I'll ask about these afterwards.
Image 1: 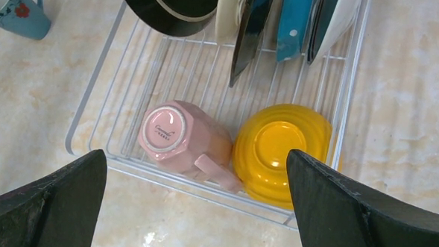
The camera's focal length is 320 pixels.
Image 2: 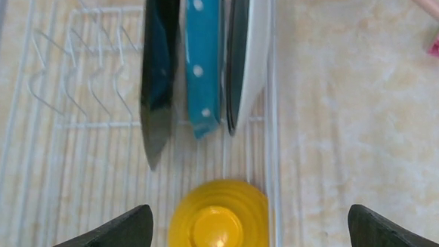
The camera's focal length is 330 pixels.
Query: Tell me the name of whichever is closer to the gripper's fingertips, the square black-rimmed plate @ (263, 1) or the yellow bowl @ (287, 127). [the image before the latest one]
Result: The square black-rimmed plate.
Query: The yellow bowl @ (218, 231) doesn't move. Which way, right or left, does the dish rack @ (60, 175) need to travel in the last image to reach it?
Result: Right.
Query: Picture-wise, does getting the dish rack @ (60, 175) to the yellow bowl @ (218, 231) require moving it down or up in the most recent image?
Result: Down.
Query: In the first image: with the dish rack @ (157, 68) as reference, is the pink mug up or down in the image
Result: Down.
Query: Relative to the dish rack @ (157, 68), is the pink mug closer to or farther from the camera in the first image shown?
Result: Closer.
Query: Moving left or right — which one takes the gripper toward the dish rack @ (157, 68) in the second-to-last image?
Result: Left.
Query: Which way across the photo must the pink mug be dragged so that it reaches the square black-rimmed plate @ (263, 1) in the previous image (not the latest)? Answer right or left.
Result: Right.
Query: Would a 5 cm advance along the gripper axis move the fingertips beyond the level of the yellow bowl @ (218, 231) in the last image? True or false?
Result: False.
